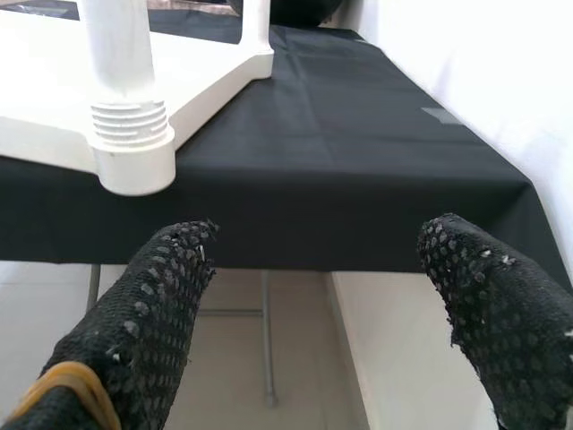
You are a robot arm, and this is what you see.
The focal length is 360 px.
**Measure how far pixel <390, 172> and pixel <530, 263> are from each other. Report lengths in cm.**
about 25.5 cm

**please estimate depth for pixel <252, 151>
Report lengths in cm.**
about 32.3 cm

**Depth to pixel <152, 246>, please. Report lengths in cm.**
about 7.9 cm

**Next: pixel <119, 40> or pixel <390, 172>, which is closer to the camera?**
pixel <119, 40>

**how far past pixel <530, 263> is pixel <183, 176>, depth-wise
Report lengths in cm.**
about 20.7 cm

